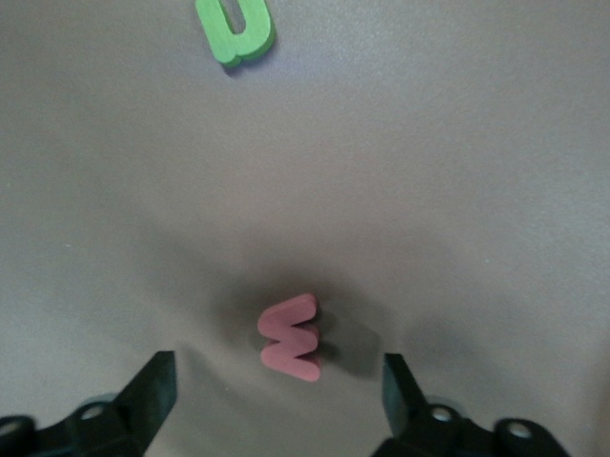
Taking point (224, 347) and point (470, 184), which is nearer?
point (470, 184)

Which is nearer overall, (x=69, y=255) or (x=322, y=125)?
(x=322, y=125)

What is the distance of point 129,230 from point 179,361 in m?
0.062

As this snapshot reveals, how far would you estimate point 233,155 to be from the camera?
0.143 meters

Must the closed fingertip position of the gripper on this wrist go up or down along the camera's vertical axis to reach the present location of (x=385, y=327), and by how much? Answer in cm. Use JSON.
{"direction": "up", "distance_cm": 2.0}

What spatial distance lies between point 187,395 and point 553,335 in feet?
0.516

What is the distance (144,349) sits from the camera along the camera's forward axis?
16.4cm

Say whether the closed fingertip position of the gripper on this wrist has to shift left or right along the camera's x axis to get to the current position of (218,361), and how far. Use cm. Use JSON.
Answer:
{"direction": "left", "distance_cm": 2.8}

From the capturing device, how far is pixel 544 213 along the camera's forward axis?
0.445 ft

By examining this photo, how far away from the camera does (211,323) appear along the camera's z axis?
0.158 metres

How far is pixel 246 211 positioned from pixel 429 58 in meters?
0.087

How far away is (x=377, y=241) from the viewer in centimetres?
14.4

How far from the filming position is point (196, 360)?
0.163 meters

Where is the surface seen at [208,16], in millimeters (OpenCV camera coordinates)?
(-34, -73, 125)

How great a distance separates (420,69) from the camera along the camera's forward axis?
5.11 inches

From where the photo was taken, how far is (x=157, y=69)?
0.139 meters

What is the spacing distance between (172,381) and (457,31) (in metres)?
0.169

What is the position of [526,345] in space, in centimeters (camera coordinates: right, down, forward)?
(8.8, 4.6, 14.6)

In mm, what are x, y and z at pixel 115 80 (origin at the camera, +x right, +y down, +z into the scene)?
(-74, -58, 141)

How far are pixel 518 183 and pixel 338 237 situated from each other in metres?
0.069

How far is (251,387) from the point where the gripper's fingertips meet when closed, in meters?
0.017

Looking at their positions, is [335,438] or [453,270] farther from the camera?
[335,438]

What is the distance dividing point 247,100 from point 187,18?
3.6 cm

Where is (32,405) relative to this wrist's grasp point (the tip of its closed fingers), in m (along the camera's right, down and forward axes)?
(-0.122, 0.025, 0.013)

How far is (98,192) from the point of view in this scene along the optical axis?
0.496 ft
